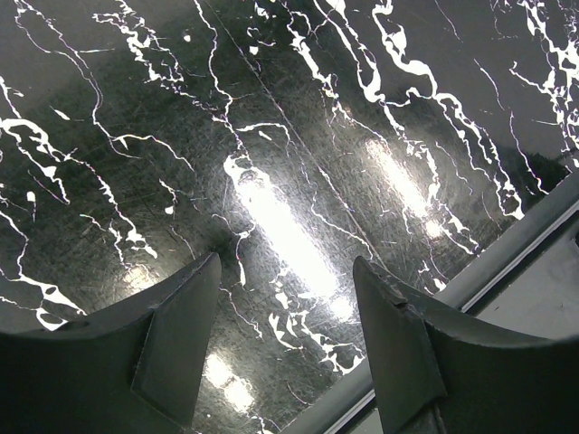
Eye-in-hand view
<question>Tell me the distance between the camera and the spot at pixel (x=248, y=312). Use cm. Leave out the unit.</question>
<answer>27.6</answer>
<question>How far does the spot at pixel (x=300, y=186) lie from the point of view of this shot (cm)? Leave out the unit.</question>
<answer>28.1</answer>
<question>Can you tell if the spot at pixel (x=200, y=182) is more than 20 centimetres away from the camera?</question>
<answer>yes</answer>
